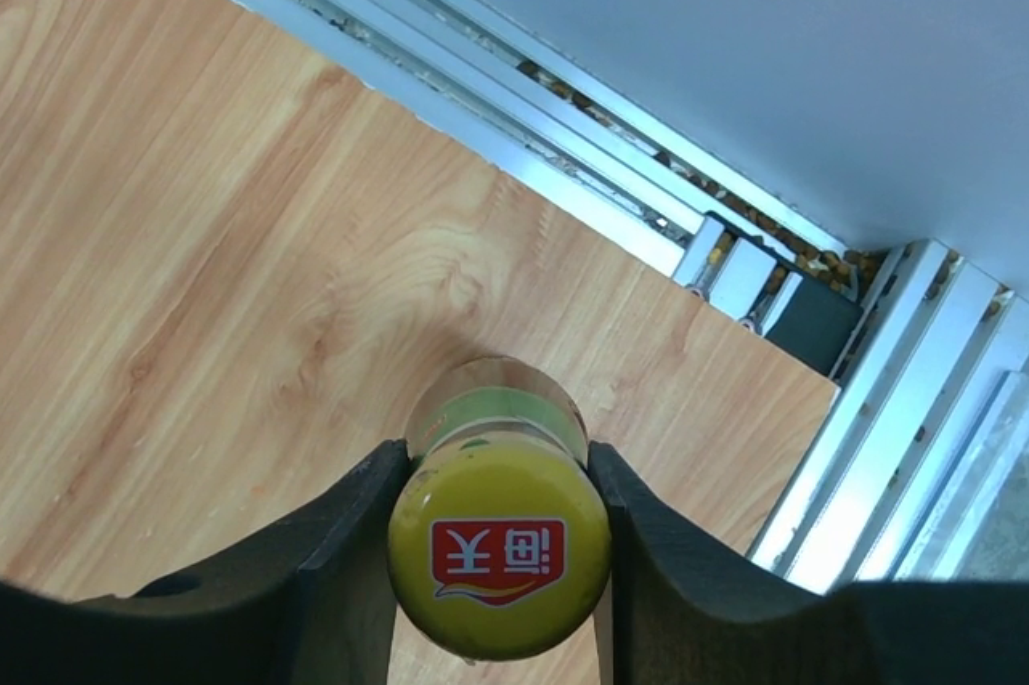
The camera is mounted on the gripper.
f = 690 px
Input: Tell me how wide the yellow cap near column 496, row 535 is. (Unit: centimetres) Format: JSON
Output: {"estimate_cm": 3.2}
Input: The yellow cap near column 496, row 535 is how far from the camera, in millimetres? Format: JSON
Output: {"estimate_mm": 97}
